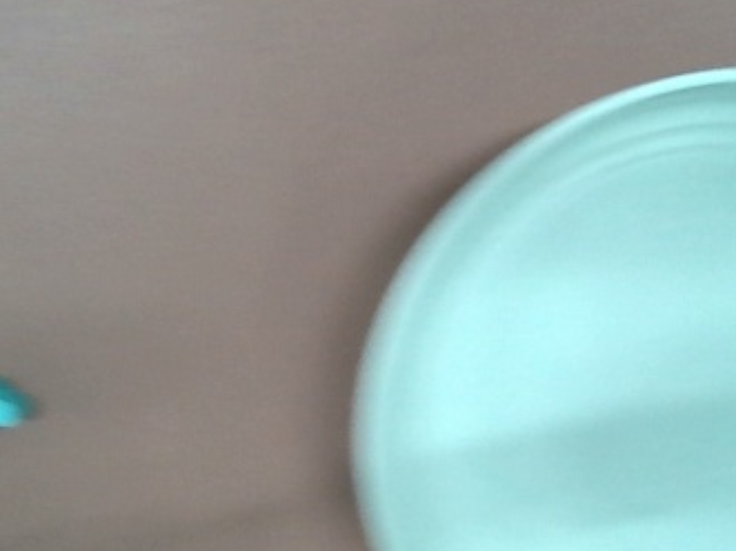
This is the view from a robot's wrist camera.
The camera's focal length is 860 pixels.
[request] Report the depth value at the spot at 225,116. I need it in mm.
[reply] 240 mm.
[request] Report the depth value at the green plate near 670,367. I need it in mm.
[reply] 246 mm.
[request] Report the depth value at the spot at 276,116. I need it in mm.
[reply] 240 mm.
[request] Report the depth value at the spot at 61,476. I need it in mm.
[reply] 264 mm.
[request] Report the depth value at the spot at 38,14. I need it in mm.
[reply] 237 mm.
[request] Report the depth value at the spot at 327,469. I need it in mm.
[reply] 260 mm.
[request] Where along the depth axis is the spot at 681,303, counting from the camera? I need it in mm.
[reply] 242 mm.
